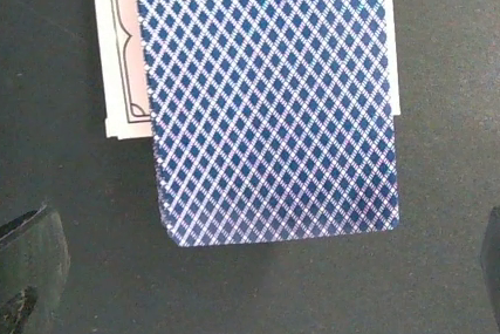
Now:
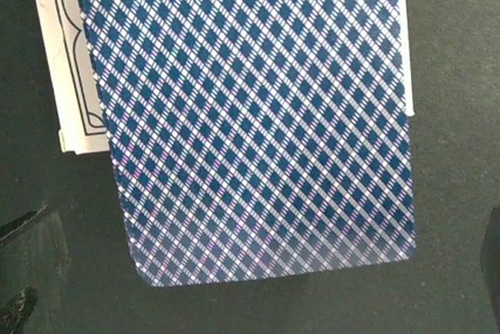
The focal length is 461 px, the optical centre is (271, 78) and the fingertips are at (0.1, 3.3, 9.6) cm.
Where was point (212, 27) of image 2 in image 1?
[240, 31]
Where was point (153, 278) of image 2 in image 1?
[181, 238]
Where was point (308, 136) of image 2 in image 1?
[312, 121]
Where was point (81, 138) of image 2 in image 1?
[124, 126]
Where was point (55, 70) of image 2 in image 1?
[107, 68]
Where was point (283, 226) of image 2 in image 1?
[290, 196]
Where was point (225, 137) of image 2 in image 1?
[246, 119]
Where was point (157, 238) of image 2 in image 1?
[186, 203]
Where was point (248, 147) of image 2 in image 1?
[264, 128]
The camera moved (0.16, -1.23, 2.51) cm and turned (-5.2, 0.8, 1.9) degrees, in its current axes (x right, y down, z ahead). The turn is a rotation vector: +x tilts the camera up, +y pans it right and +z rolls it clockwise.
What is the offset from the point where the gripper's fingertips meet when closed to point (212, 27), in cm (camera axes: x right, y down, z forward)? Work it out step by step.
In image 1: (240, 31)
Lens distortion: small
With the camera's turn undone = (240, 31) rotated by (5.2, -0.8, -1.9) degrees = (231, -11)
Shift in y = -11 - 27 = -38 px
Pixels from centre = -11 - 78 = -89 px
Depth = (focal length · move down - pixels from centre · move ahead) / shift = (461 · (-1.23) - (-89) · 2.51) / (-38) = (-567.03 - (-223.39)) / (-38) = -343.64 / (-38) = 9.0 cm
Right of the camera = (x - centre x) · depth / focal length = (212 - 271) · 9.0 / 461 = -1.2 cm
Down from the camera = (y - centre y) · depth / focal length = (27 - 78) · 9.0 / 461 = -1.0 cm
From the fingertips = (right, down, depth) - fingertips = (-1.2, -1.0, 9.0) - (0.1, 3.3, 9.6) = (-1.3, -4.3, -0.6) cm
Would the fingertips close on that exact spot? no
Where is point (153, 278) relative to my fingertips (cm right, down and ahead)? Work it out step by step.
In image 1: (181, 238)
Lens distortion: small
With the camera's turn undone = (181, 238) rotated by (5.2, -0.8, -1.9) degrees = (181, 196)
Shift in y = 196 - 278 = -82 px
Pixels from centre = 196 - 78 = 118 px
Depth = (focal length · move down - pixels from centre · move ahead) / shift = (461 · (-1.23) - 118 · 2.51) / (-82) = (-567.03 - 296.18) / (-82) = -863.21 / (-82) = 10.5 cm
Right of the camera = (x - centre x) · depth / focal length = (153 - 271) · 10.5 / 461 = -2.7 cm
Down from the camera = (y - centre y) · depth / focal length = (278 - 78) · 10.5 / 461 = 4.6 cm
From the fingertips = (right, down, depth) - fingertips = (-2.7, 4.6, 10.5) - (0.1, 3.3, 9.6) = (-2.8, 1.3, 0.9) cm
Would the fingertips close on that exact spot? maybe
